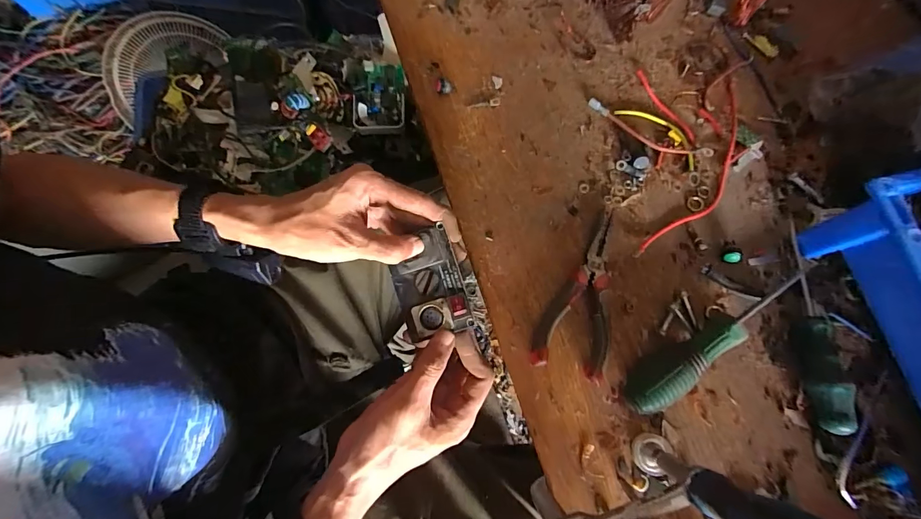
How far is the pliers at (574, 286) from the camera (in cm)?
34.0
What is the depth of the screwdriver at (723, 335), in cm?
31.5
